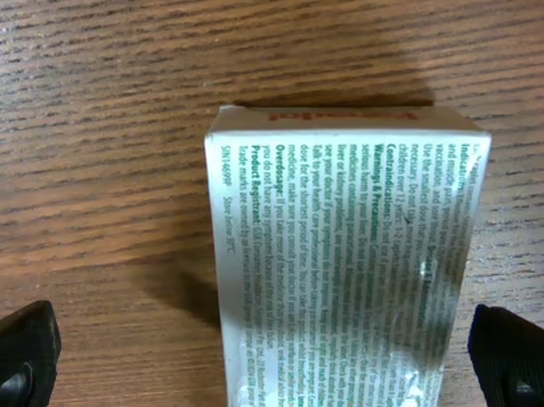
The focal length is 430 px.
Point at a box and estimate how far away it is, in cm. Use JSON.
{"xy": [346, 185], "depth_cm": 7.8}
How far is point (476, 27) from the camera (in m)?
0.09
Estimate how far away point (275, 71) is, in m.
0.10
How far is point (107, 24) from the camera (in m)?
0.09
